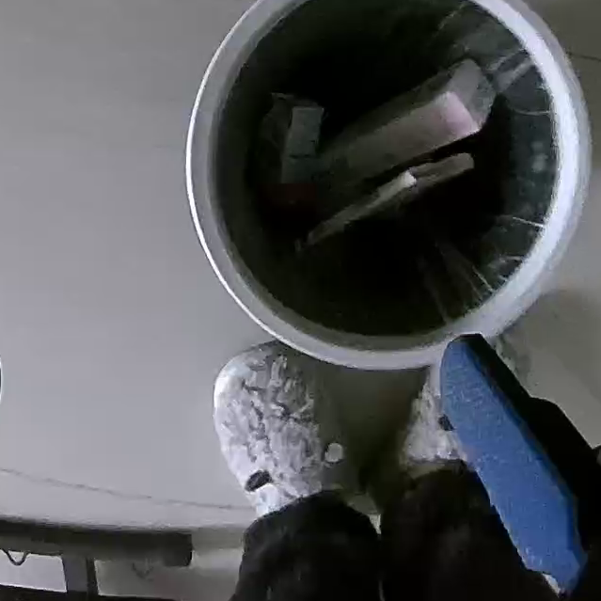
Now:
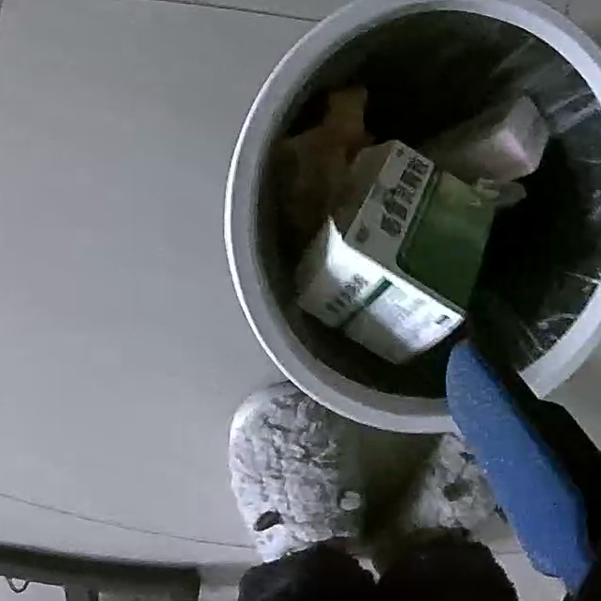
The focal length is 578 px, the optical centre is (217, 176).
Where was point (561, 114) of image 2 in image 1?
[500, 72]
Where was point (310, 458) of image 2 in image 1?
[290, 415]
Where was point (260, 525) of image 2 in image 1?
[251, 485]
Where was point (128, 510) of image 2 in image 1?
[118, 476]
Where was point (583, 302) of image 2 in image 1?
[529, 245]
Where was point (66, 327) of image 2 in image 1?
[51, 299]
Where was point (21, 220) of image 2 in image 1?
[5, 198]
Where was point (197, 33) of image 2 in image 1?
[165, 15]
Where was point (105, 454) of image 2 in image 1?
[94, 422]
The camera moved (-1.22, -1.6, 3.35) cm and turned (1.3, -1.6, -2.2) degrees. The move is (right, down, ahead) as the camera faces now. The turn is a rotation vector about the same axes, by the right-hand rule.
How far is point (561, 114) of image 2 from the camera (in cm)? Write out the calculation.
Same point in image 1: (500, 72)
Lens distortion: too large to triangulate
Estimated depth ≈ 31.7 cm
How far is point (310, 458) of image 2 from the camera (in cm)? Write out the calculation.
Same point in image 1: (290, 415)
Lens distortion: too large to triangulate
Estimated depth ≈ 49.8 cm
